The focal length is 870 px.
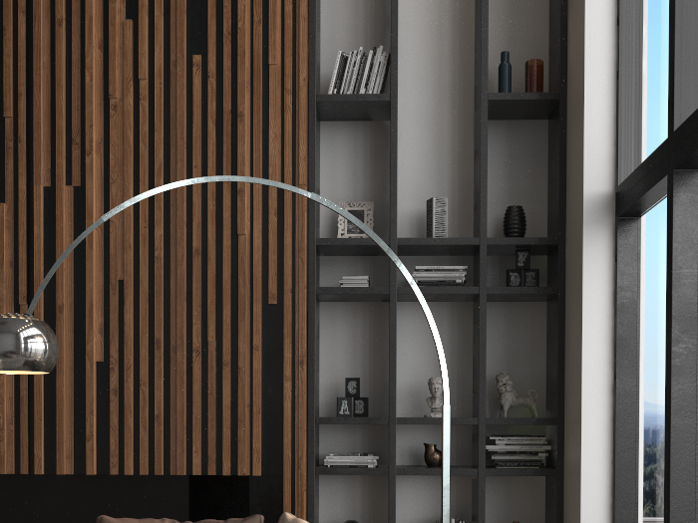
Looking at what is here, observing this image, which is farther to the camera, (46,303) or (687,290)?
(46,303)

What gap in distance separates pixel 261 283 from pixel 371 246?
679 millimetres

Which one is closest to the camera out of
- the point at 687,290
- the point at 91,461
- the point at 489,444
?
the point at 687,290

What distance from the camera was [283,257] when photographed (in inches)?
195

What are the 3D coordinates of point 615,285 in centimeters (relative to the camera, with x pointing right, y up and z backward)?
(137, -13, -455)

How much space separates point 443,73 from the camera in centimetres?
560

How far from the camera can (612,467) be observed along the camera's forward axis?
440 cm

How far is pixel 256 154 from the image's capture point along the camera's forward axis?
16.5 ft

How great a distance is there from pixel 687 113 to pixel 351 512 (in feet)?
9.40

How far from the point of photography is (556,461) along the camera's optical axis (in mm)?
4827

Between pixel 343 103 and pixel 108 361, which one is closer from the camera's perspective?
pixel 108 361

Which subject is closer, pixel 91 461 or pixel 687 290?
pixel 687 290

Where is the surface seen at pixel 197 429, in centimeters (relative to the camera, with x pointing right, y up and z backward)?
(-84, -93, -478)

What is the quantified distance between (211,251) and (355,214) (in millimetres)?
916

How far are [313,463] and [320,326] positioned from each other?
0.89 m

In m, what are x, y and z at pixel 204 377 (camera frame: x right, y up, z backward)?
(-0.80, -0.64, -4.84)

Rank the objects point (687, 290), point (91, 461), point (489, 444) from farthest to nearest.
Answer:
point (489, 444) → point (91, 461) → point (687, 290)

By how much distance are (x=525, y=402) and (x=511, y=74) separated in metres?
1.91

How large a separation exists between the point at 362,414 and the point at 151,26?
2471 millimetres

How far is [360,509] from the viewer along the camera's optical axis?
515cm

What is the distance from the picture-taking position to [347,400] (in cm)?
509

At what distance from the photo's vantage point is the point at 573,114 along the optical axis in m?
4.99

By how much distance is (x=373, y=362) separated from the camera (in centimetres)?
530
